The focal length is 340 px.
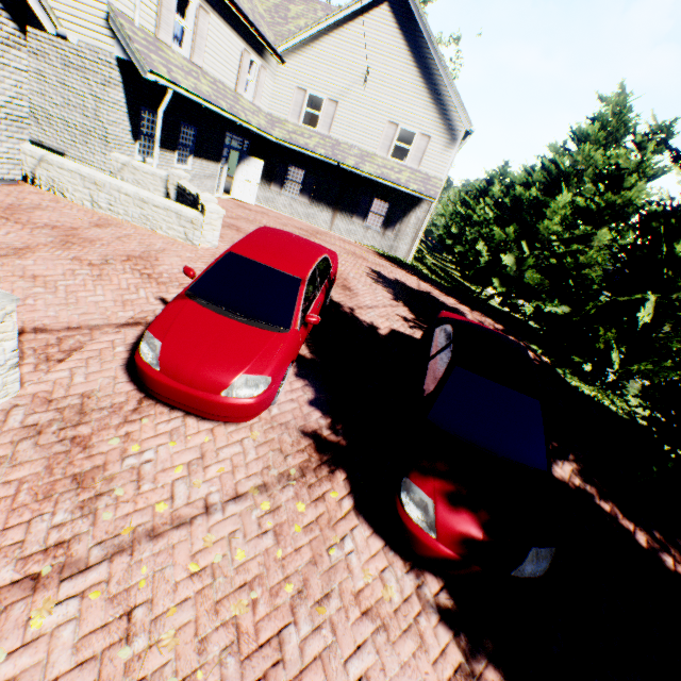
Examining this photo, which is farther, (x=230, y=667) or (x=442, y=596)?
(x=442, y=596)

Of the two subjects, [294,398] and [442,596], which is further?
[294,398]

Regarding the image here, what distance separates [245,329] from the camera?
4691 mm

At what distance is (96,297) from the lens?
5.70 m

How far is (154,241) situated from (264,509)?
6681 millimetres

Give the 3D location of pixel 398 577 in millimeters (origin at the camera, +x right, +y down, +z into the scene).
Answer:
(635, 2592, 3729)

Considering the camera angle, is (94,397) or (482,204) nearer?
(94,397)

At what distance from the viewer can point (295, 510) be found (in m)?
3.98

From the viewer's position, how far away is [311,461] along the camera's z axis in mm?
4578

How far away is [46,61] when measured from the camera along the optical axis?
969cm

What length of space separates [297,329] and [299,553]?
285 centimetres

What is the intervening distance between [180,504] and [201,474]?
41cm

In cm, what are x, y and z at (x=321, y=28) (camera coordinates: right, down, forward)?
(-88, -1469, 1602)

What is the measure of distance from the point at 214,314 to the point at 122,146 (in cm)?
965

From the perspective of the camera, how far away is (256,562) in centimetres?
343

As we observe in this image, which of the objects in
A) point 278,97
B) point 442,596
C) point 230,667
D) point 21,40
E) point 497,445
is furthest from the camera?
point 278,97

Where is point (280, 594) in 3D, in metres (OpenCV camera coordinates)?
(-0.58, 2.44, 3.28)

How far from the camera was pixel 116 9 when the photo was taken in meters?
8.89

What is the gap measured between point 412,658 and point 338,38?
21909mm

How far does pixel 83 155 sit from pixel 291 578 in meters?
13.0

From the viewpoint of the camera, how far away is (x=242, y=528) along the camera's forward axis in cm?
365

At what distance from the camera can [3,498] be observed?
322 cm

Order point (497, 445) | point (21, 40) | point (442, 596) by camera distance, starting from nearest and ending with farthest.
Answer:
1. point (442, 596)
2. point (497, 445)
3. point (21, 40)
